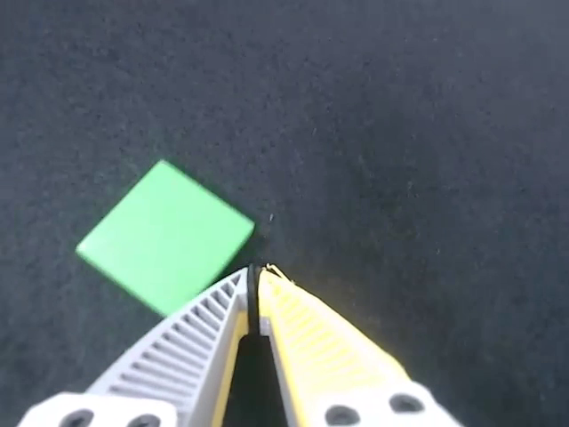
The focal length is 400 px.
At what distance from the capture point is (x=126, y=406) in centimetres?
7.1

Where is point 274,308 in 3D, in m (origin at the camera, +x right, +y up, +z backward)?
(0.000, -0.026, -0.107)

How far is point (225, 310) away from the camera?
110 mm

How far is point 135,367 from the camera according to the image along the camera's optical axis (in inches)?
3.37

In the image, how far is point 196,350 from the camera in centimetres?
9.0

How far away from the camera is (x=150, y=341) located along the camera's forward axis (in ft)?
0.302

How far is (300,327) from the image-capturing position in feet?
0.325

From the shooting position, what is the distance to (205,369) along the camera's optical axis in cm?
8.5

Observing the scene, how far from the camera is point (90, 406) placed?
71 millimetres

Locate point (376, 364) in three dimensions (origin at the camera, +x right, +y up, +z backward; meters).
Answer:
(0.021, -0.033, -0.086)

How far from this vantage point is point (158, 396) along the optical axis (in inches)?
3.06

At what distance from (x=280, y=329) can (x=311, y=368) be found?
0.015 m

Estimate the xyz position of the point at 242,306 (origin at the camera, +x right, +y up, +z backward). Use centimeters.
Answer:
(-0.9, -2.8, -11.6)

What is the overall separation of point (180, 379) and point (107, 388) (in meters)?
0.014
